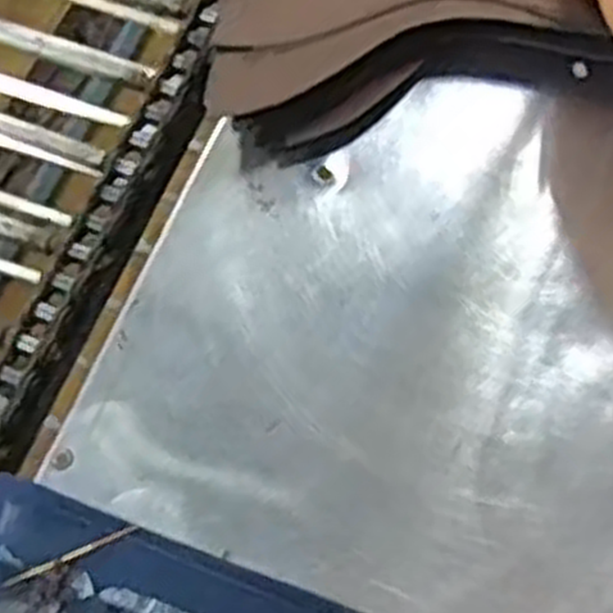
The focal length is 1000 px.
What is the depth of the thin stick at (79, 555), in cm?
45.6
